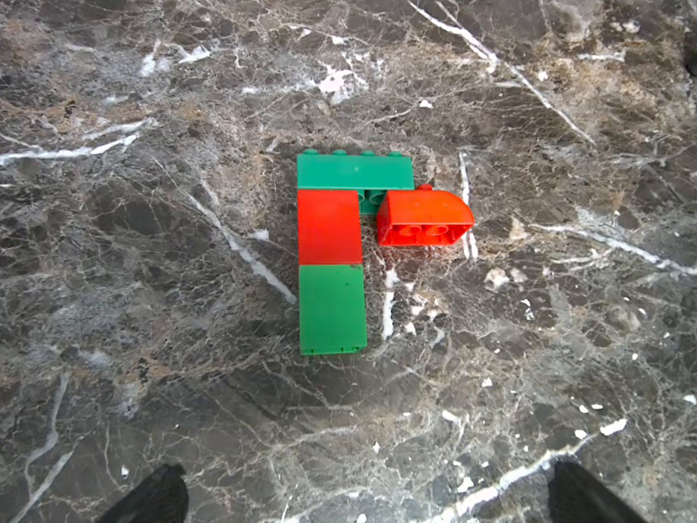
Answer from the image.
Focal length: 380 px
1. Is the tool tip left of the green brick seen at (332, 285)?
no
